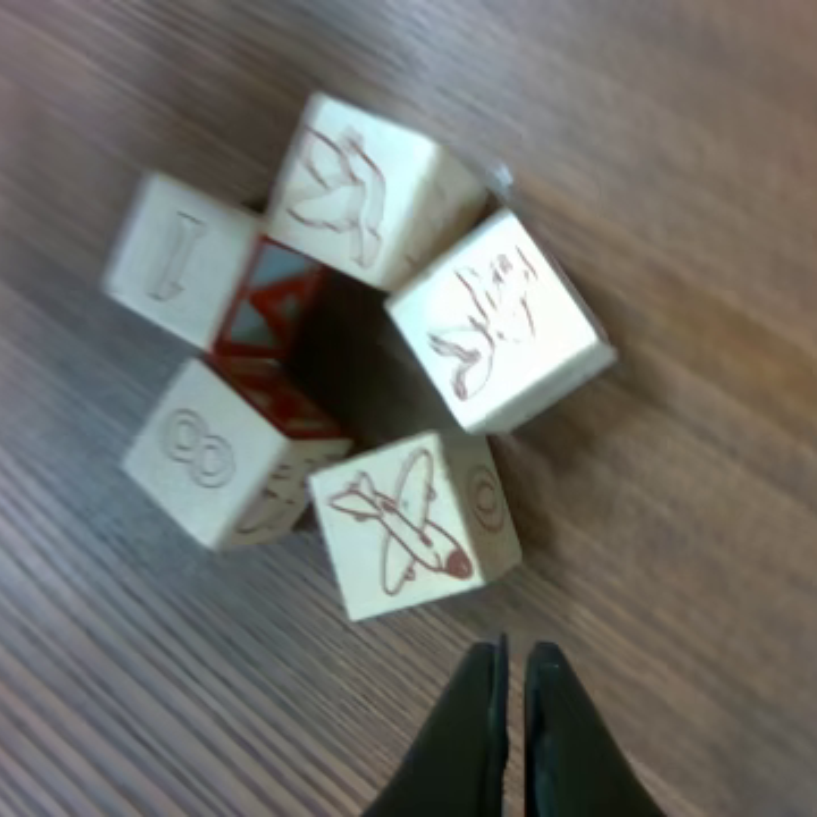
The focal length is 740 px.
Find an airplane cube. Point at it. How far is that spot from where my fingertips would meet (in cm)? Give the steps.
Where the fingertips would meet: pixel (513, 676), depth ~ 9.5 cm
Airplane cube: pixel (377, 200), depth ~ 14.1 cm
Forward = object depth - fingertip depth = 14.1 - 9.5 = 4.6 cm
Right of the fingertips ~ -2.6 cm
Down from the fingertips ~ -7.4 cm
Distance = sqrt(forward**2 + right**2 + down**2) = sqrt(4.6**2 + (-2.6)**2 + (-7.4)**2) = 9.1 cm
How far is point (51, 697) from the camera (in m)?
0.198
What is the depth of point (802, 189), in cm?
15.0
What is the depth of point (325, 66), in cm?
17.8
